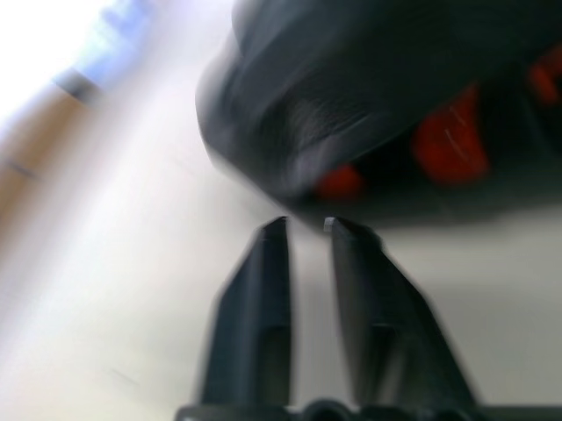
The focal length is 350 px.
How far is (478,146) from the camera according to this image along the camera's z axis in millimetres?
111

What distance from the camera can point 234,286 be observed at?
73 millimetres

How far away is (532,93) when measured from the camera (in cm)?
11.5

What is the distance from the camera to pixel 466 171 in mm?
112

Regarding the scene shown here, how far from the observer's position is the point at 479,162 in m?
0.111

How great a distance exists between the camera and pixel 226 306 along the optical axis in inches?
2.72
